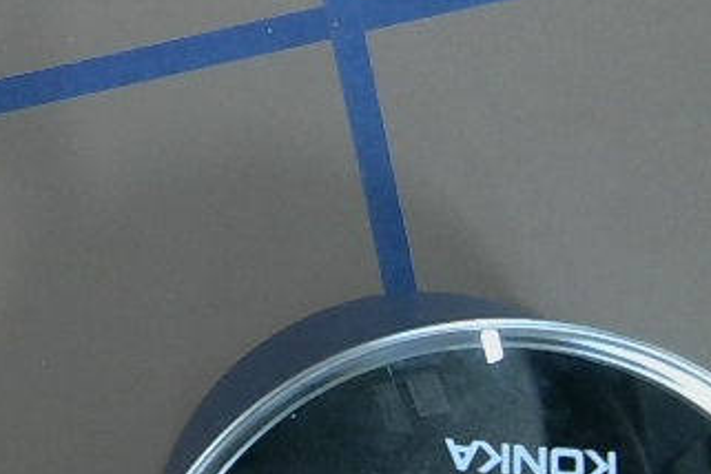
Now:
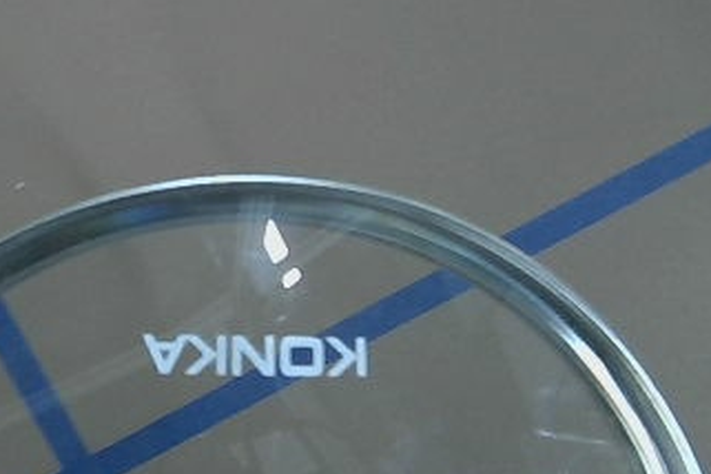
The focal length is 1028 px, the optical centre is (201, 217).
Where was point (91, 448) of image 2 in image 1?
out of view
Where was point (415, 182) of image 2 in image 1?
out of view
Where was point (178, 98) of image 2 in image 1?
out of view
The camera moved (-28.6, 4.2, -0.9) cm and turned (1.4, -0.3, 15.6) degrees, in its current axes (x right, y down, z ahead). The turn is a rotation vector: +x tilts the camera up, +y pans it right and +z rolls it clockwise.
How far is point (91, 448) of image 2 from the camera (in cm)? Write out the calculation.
Match in image 1: out of view, so can't triangulate
Estimated depth: about 32.3 cm
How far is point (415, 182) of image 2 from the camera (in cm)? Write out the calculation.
Match in image 1: out of view, so can't triangulate
Estimated depth: about 32.1 cm
